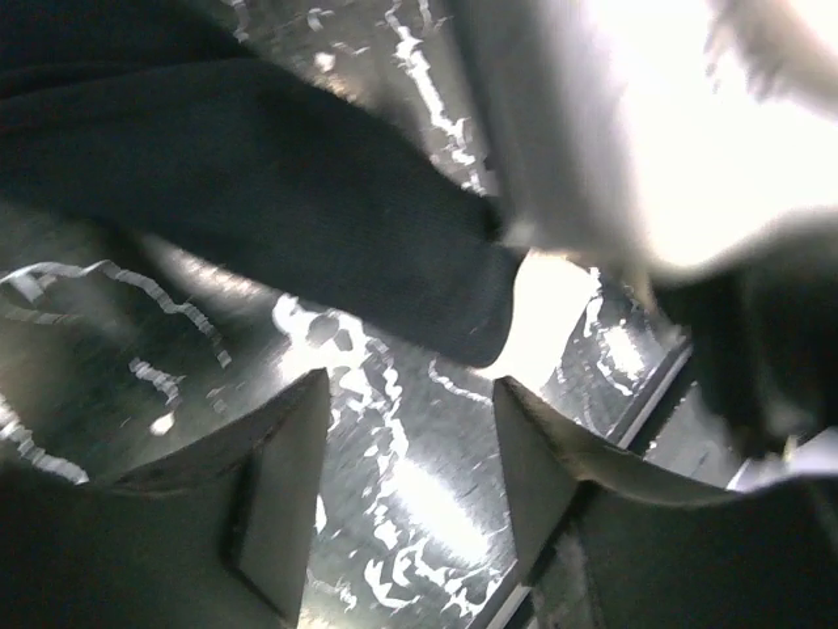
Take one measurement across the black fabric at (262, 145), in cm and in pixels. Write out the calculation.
Physical size ~ 6.8 cm
Opposite edges: (223, 265), (286, 72)
Size in pixels = sqrt((286 - 223)**2 + (265 - 72)**2) = 203 px
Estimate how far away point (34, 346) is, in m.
0.145
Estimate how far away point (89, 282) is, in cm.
15.0
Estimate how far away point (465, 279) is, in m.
0.220
